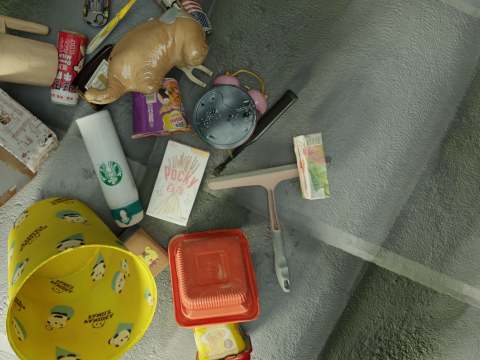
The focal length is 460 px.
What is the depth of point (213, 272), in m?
0.834
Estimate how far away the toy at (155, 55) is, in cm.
77.5
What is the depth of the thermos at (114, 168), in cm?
88.2
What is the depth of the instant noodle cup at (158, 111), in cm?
84.7
